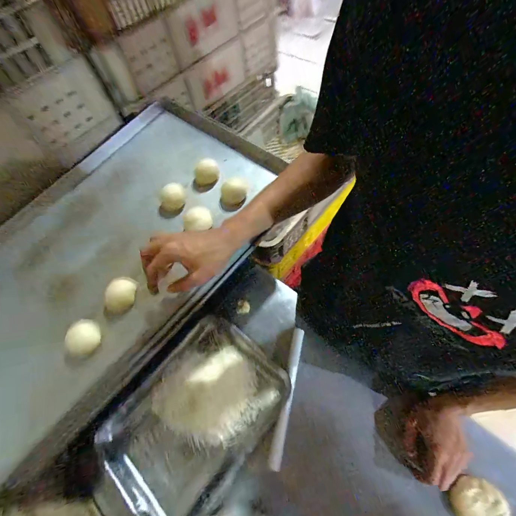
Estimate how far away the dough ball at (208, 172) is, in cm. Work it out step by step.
Edge pixels: (206, 158), (206, 186)
True size ≈ 6.2 cm
Apparent size = 186 - 158 = 28 px
Focal length ≈ 260 px
Distance = focal length × true size / apparent size = 260 × 6.2 / 28 = 57.6 cm
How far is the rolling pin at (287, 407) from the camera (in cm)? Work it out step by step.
Edge pixels: (298, 327), (272, 471)
True size ≈ 28.9 cm
Apparent size = √((298 - 272)² + (471 - 327)²) = 146 px
Distance = focal length × true size / apparent size = 260 × 28.9 / 146 = 51.5 cm
